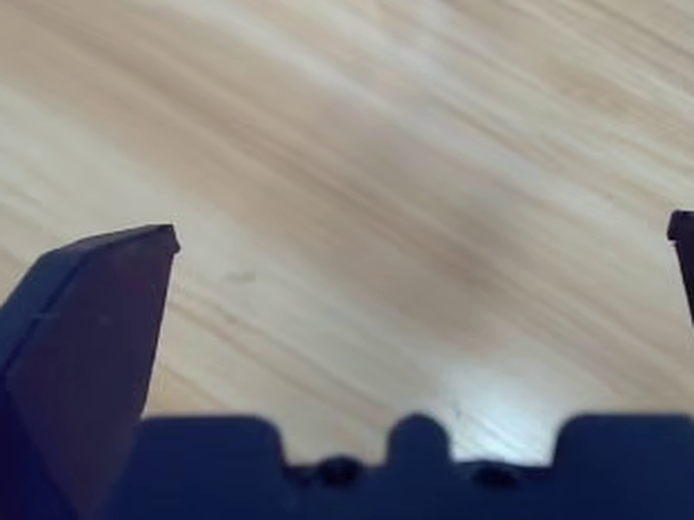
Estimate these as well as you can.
Straight-line distance, the spot at pixel 112,163 to the spot at pixel 623,336 (centimeters)?
About 25.7 cm.
Straight-line distance, the spot at pixel 454,367 to the spot at pixel 274,214 (centimeters)?
About 11.2 cm.
Straight-line distance, the spot at pixel 279,30 to the spot at pixel 130,158 (centimeters)?
About 9.6 cm.
